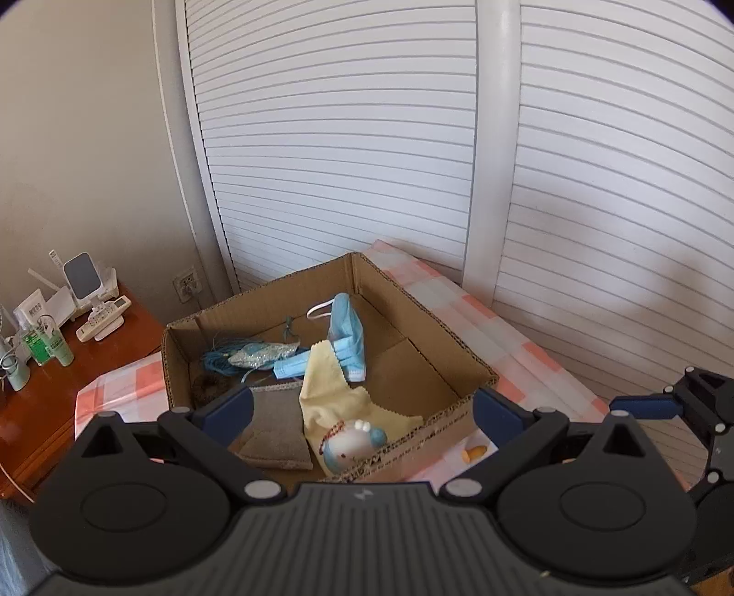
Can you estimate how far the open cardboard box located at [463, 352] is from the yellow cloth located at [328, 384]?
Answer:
I'd say 124 mm.
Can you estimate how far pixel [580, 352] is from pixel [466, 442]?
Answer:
I'd say 254 mm.
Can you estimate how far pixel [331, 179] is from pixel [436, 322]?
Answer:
I'd say 375 mm.
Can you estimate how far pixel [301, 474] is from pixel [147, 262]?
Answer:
I'd say 813 mm.
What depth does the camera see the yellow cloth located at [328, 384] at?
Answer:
Approximately 307 mm.
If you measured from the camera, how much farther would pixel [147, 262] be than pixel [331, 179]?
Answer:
Pixel [147, 262] sits 236 mm further back.
